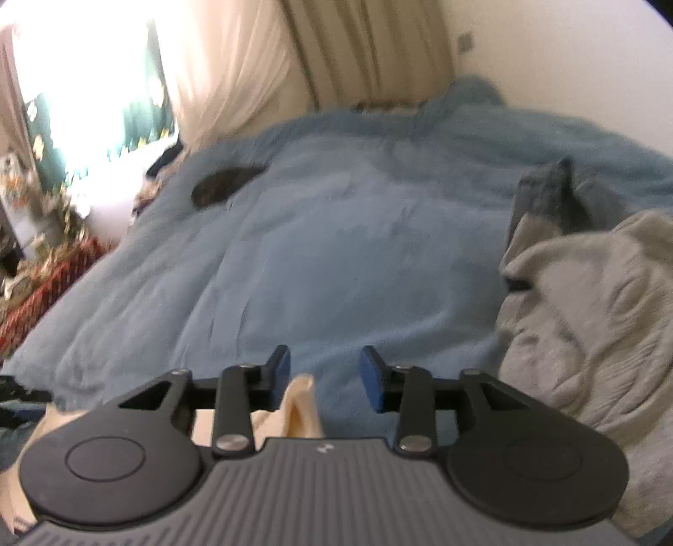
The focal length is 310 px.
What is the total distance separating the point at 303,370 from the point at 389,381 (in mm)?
133

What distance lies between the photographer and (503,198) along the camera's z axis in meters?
0.548

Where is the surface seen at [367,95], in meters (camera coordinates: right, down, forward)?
(0.213, -0.954, 1.430)

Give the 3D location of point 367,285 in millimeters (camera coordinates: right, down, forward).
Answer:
(35, 7, 264)

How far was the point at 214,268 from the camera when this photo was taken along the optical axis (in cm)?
43.5

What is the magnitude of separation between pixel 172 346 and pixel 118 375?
0.088 meters

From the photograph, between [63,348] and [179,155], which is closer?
[63,348]

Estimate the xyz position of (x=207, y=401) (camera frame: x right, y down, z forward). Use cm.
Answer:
(-3.4, 3.6, 8.0)

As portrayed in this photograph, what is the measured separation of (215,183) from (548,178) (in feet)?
3.457

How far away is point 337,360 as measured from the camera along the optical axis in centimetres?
21.1

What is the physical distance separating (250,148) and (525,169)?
1.089 meters

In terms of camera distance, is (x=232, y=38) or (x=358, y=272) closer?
(x=358, y=272)

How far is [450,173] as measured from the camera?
0.737m

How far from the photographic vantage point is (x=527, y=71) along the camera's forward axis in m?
0.721

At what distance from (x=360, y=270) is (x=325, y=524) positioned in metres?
0.251

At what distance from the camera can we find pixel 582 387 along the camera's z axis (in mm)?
98

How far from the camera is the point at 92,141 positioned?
1.578 meters

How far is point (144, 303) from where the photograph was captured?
43.6 cm

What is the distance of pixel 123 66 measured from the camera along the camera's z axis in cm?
131.4

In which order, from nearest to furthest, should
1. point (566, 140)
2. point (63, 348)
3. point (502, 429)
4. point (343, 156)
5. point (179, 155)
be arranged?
point (502, 429), point (63, 348), point (566, 140), point (343, 156), point (179, 155)

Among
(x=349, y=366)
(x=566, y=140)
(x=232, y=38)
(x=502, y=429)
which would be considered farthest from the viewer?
(x=232, y=38)

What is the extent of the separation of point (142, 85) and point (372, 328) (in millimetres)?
2062

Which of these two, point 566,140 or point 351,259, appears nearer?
point 351,259
